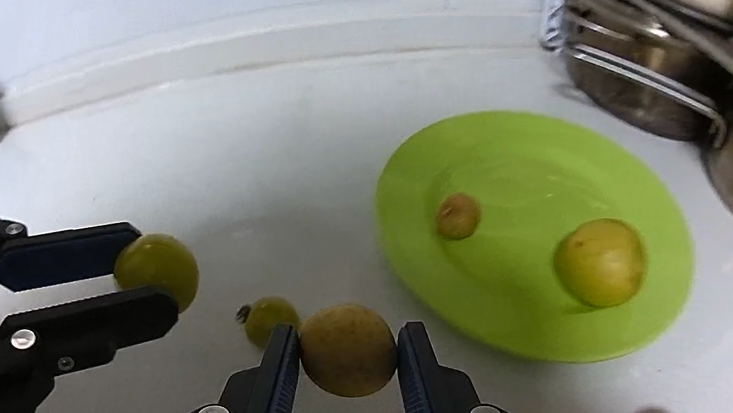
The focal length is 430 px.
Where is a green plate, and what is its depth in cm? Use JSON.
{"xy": [541, 177], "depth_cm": 29.5}
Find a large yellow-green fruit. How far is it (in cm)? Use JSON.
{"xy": [599, 263], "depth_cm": 19.2}
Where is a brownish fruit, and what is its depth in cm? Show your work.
Pixel: (459, 215)
Opposite edges: (447, 238), (468, 195)
Span in the image = sqrt((468 - 447)**2 + (238 - 195)**2) = 48 px
True span ~ 2.9 cm
Depth = focal length * true span / span in the image = 430 * 2.9 / 48 = 26.0 cm
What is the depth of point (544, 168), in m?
0.302
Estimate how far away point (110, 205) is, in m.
0.309
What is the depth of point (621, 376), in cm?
18.8
